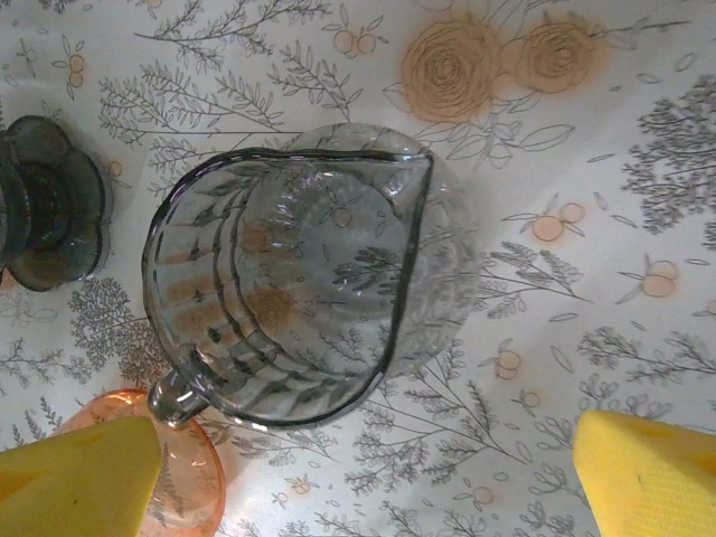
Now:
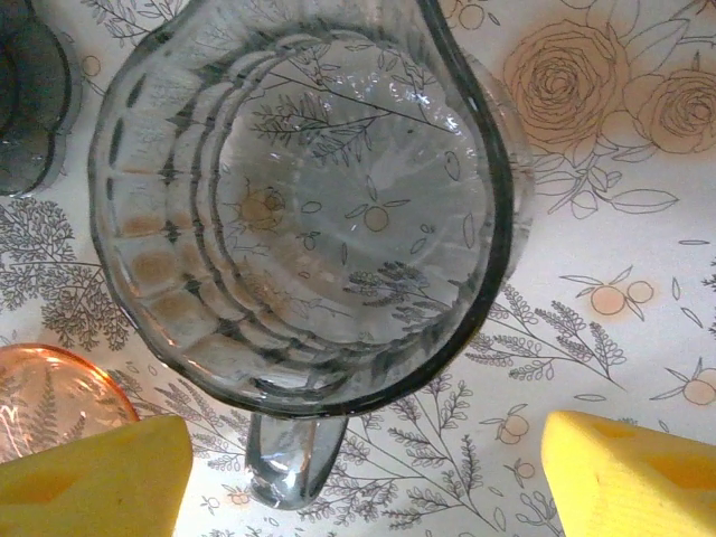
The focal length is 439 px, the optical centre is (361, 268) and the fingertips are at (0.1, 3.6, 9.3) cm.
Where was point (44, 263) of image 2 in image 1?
[113, 327]
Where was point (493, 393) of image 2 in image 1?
[480, 336]
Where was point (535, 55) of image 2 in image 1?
[422, 55]
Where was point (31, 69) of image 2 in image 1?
[76, 184]
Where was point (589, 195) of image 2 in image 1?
[500, 146]
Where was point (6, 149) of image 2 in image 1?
[70, 246]
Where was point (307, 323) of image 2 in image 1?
[313, 320]
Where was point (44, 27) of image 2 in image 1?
[79, 152]
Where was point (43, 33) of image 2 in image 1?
[79, 157]
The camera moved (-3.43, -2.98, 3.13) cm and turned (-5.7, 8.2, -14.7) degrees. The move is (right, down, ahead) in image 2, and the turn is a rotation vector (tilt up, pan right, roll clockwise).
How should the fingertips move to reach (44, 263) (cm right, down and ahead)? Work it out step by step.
Match in image 1: (113, 327)
Lens distortion: small
Without the rotation = (113, 327) rotated by (5.7, -8.2, 14.7) degrees = (21, 207)
Disparity in y = 207 − 263 = -56 px
Pixels from centre = 207 − 268 = -61 px
Depth = (focal length × move down − pixels from centre × move ahead) / disparity = (439 × (-2.98) − (-61) × 3.13) / (-56) = (-1308.22 − (-190.93)) / (-56) = -1117.29 / (-56) = 20.0 cm
Right of the camera ≈ -14.7 cm
Down from the camera ≈ -0.2 cm
Offset = (right, down, depth) − fingertips = (-14.7, -0.2, 20.0) − (0.1, 3.6, 9.3) = (-14.8, -3.8, 10.7) cm
Would the fingertips close on that exact spot? no
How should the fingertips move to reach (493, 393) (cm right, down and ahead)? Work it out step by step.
Match in image 1: (480, 336)
Lens distortion: small
Without the rotation = (480, 336) rotated by (5.7, -8.2, 14.7) degrees = (399, 310)
Disparity in x = 399 − 493 = -94 px
Pixels from centre = 399 − 361 = 38 px
Depth = (focal length × move right − pixels from centre × move ahead) / disparity = (439 × (-3.43) − 38 × 3.13) / (-94) = (-1505.77 − 118.94) / (-94) = -1624.71 / (-94) = 17.3 cm
Right of the camera = (x − centre x) × depth / focal length = (493 − 361) × 17.3 / 439 = 5.2 cm
Down from the camera = (y − centre y) × depth / focal length = (393 − 268) × 17.3 / 439 = 4.9 cm
Offset = (right, down, depth) − fingertips = (5.2, 4.9, 17.3) − (0.1, 3.6, 9.3) = (5.1, 1.3, 8.0) cm
Would the fingertips close on that exact spot? no
